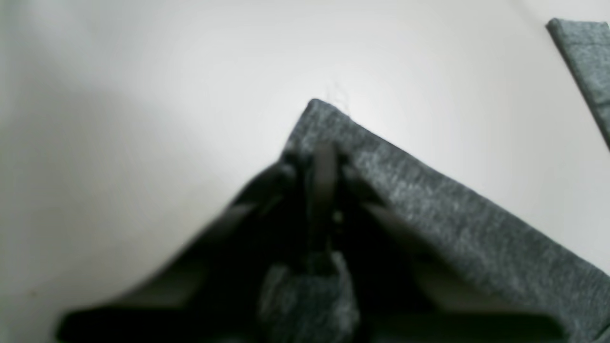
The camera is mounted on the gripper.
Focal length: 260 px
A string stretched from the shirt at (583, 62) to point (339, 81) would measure 14.8cm.
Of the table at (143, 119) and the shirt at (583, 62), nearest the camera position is the table.
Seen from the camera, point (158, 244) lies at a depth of 9.1cm.
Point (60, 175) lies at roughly 9.0cm from the camera.
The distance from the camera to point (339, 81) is 11.7cm.
